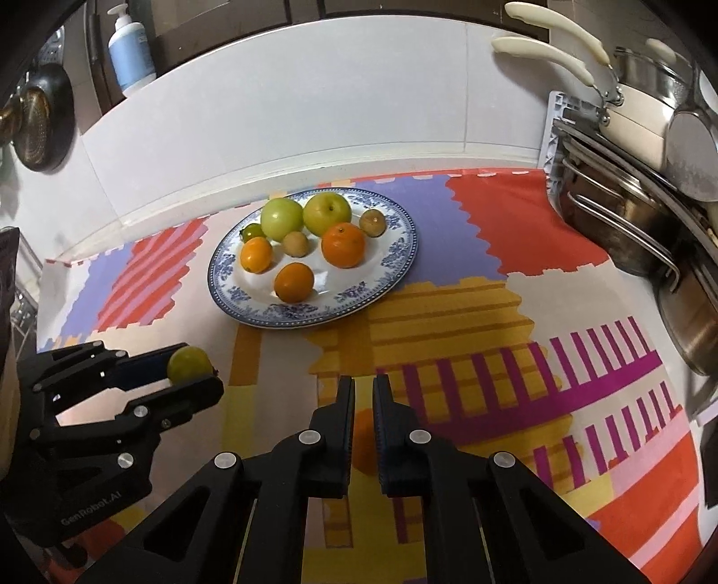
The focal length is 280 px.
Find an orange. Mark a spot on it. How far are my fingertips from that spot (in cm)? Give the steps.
Where the fingertips would meet: at (365, 385), depth: about 12.9 cm
Orange: at (342, 242), depth: about 23.3 cm
Ahead = object depth - fingertip depth = 23.3 - 12.9 = 10.4 cm
Right of the fingertips: about -1.9 cm
Down from the fingertips: about -9.4 cm
Distance = sqrt(ahead^2 + right^2 + down^2) = sqrt(10.4^2 + (-1.9)^2 + (-9.4)^2) = 14.1 cm
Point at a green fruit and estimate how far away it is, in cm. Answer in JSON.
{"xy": [188, 364], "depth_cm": 12.2}
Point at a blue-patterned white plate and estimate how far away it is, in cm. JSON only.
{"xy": [245, 294], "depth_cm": 23.8}
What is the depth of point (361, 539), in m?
0.118
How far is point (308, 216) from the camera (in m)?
0.261
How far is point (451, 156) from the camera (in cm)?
32.5
